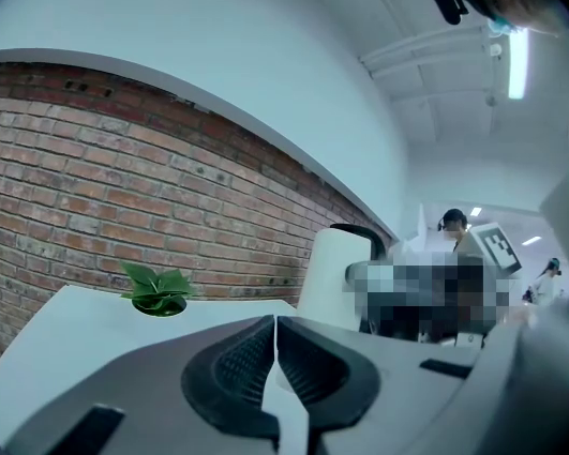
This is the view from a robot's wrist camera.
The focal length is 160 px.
The distance between the lens and the case at pixel (x=340, y=276) is 6.0 inches.
A straight line from the case at pixel (x=340, y=276) to the spot at (x=209, y=117) would be 29.0 inches long.
The depth of the spot at (x=209, y=117) is 21.9 inches.
